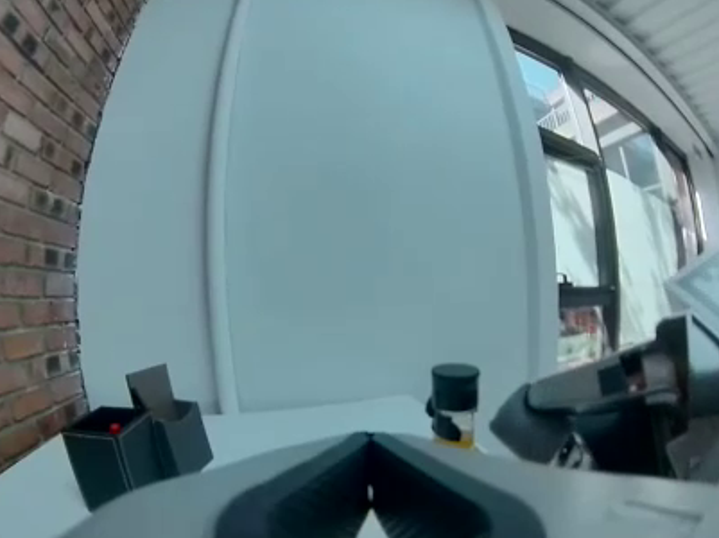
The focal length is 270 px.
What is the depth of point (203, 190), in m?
0.553
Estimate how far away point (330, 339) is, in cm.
61.9
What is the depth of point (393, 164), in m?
0.646
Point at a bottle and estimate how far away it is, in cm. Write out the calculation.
Pixel: (450, 406)
Edge pixels: (427, 406), (476, 406)
Size in the image = 476 - 427 = 49 px
Actual size ≈ 3.2 cm
Depth = focal length * actual size / size in the image = 270 * 3.2 / 49 = 17.6 cm
